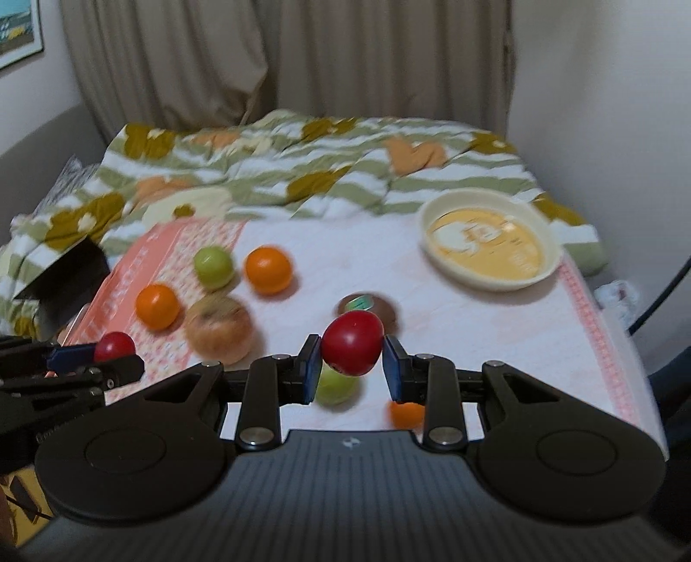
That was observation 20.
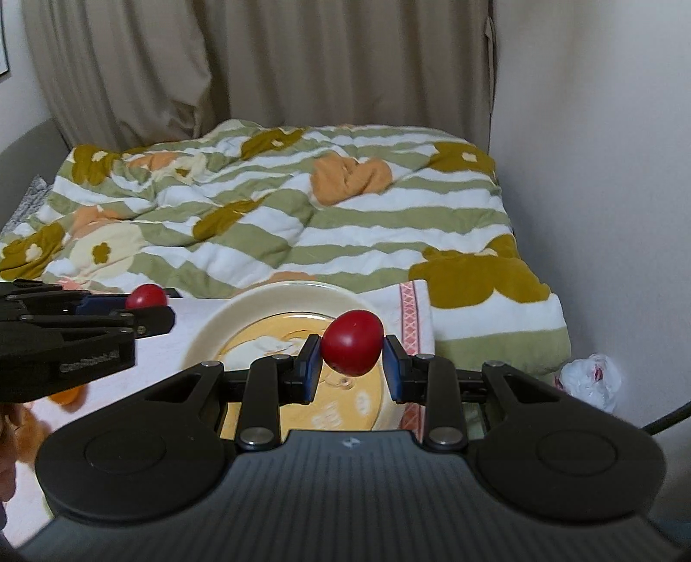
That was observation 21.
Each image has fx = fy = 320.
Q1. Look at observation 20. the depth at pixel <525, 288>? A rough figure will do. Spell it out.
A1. Thirty-six centimetres

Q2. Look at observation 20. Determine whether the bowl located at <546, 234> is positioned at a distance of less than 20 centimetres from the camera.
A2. No

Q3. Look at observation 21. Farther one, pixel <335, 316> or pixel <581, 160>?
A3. Pixel <581, 160>

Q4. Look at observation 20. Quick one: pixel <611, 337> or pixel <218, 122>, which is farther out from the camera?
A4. Pixel <218, 122>

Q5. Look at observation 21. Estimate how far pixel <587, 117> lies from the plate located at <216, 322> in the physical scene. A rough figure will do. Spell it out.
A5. Seventy-seven centimetres

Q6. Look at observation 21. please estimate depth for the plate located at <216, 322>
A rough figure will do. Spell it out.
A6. Twenty-nine centimetres

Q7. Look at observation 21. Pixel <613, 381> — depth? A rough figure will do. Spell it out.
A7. Forty-four centimetres

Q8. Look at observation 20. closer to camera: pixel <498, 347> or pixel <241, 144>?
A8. Pixel <498, 347>

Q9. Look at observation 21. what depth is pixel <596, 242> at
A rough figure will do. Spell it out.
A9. Fifty-four centimetres

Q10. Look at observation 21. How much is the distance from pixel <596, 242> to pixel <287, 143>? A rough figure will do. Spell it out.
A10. One hundred centimetres

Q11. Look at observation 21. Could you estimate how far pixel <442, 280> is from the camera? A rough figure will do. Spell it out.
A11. Forty-eight centimetres

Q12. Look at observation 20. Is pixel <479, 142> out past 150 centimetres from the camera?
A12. No

